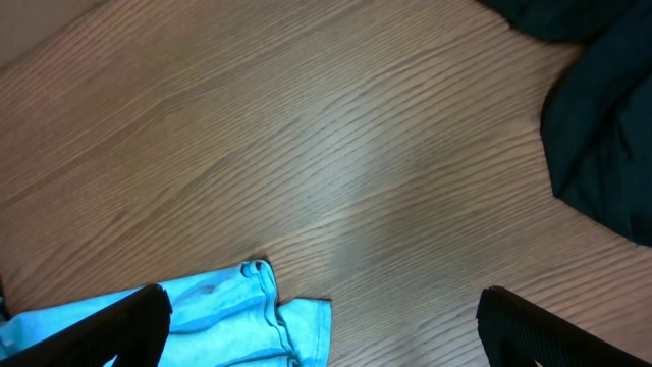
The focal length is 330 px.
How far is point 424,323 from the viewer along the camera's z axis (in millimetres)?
389

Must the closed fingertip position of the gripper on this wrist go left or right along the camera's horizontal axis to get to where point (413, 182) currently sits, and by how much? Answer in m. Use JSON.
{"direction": "right", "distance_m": 0.105}

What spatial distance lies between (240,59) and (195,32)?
0.071 meters

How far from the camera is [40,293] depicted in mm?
462

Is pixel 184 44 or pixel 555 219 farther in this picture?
pixel 184 44

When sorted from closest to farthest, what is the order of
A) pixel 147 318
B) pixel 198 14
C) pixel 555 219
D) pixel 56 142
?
pixel 147 318 < pixel 555 219 < pixel 198 14 < pixel 56 142

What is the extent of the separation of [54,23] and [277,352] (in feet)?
1.683

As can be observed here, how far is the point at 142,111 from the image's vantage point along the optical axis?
429 millimetres

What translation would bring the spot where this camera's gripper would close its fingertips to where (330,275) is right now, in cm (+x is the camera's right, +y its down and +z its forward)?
(0.9, 7.9, 30.8)

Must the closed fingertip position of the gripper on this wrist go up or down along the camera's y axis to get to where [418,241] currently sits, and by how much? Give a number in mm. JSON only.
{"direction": "down", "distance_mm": 34}

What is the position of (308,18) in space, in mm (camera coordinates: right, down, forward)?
(-18, -195, 393)

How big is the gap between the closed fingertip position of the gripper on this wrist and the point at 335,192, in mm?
304

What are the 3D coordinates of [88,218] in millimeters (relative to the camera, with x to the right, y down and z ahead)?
(-321, 50, 447)

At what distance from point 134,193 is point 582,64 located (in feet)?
1.799

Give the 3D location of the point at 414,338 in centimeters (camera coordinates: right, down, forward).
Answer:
(10.8, 18.7, 39.2)

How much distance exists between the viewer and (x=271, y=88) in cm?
40.3

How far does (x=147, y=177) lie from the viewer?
0.432 m

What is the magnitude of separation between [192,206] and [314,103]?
20.4 centimetres

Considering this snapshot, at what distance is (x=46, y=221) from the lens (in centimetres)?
45.6

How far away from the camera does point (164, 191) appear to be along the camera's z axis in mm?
429

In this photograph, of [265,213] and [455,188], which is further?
[265,213]

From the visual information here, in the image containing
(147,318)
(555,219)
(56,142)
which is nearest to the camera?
(147,318)

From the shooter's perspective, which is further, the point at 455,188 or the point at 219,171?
the point at 219,171

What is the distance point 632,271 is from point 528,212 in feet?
0.412

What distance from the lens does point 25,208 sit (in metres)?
0.460

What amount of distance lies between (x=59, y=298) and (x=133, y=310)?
51.7 centimetres

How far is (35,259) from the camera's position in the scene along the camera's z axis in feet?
1.514
